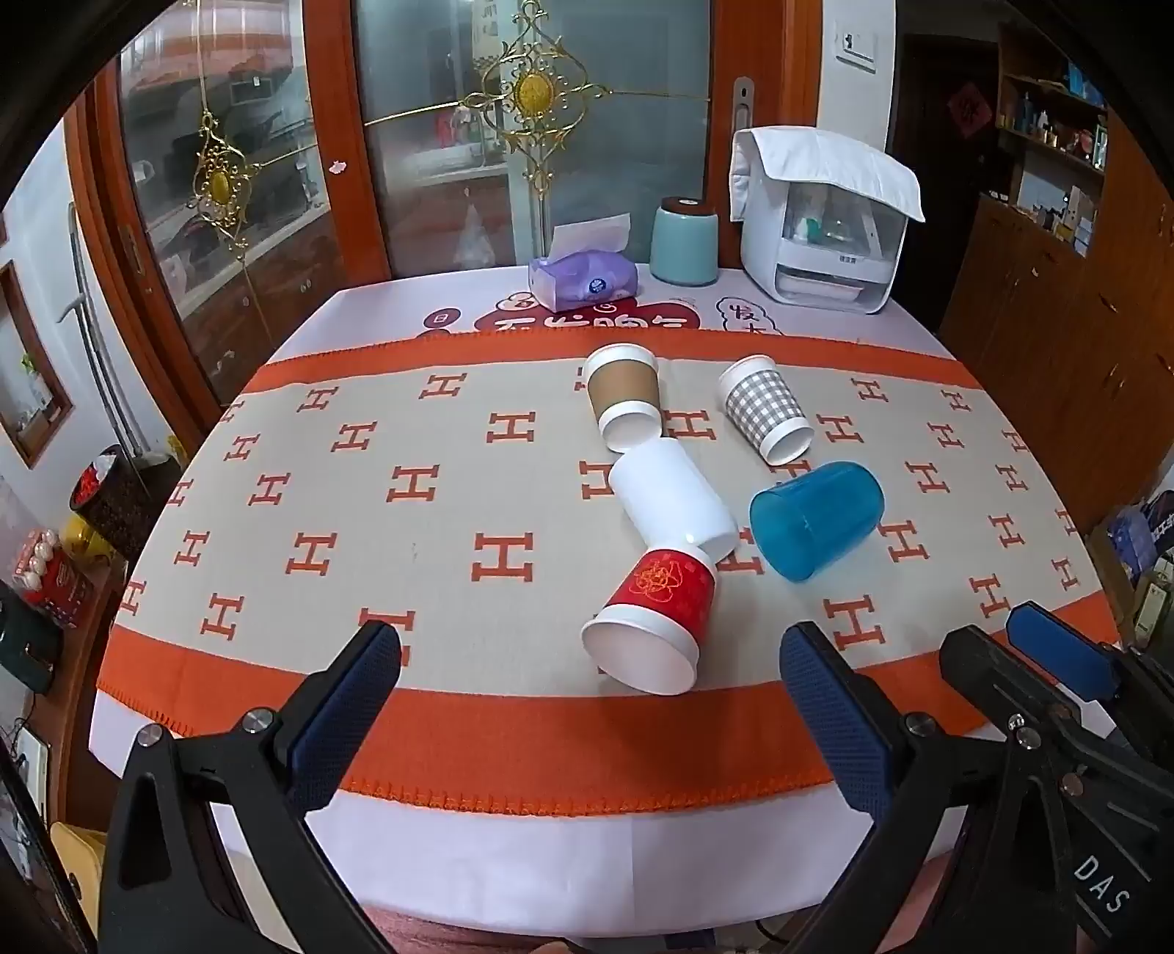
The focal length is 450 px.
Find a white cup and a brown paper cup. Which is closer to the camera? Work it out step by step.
White cup: at (658, 485), depth ≈ 31.0 cm
Brown paper cup: at (621, 372), depth ≈ 38.8 cm
Compare the depths: 31.0 < 38.8
Closer to the camera: white cup
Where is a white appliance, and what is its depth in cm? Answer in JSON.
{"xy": [821, 203], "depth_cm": 50.4}
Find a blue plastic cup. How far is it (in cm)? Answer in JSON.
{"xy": [808, 521], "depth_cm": 27.5}
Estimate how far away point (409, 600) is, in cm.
30.9
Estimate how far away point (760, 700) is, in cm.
25.6
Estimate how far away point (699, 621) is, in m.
0.244
